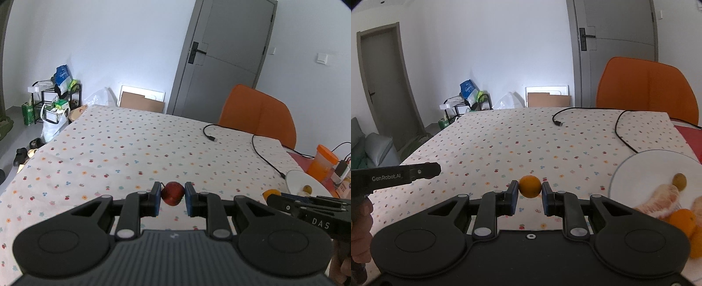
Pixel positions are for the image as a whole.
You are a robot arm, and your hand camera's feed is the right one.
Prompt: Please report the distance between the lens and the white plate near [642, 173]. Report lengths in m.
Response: 0.195 m

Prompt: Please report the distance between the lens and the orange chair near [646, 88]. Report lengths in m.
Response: 0.524 m

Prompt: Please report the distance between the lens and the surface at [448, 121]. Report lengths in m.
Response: 1.989 m

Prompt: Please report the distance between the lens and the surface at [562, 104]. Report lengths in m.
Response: 1.607 m

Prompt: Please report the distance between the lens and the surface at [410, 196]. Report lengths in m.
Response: 0.239 m

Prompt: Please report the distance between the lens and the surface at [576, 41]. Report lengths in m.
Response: 1.278 m

